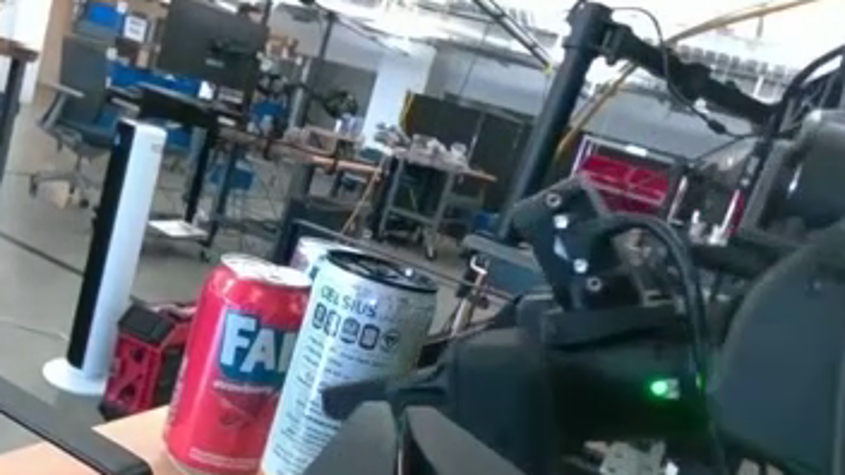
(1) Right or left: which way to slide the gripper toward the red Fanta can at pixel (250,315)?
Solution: left
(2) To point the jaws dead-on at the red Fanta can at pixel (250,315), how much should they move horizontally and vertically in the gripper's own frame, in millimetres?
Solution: 52 left, 92 down
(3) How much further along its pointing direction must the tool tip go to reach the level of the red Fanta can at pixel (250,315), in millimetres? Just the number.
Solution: 289
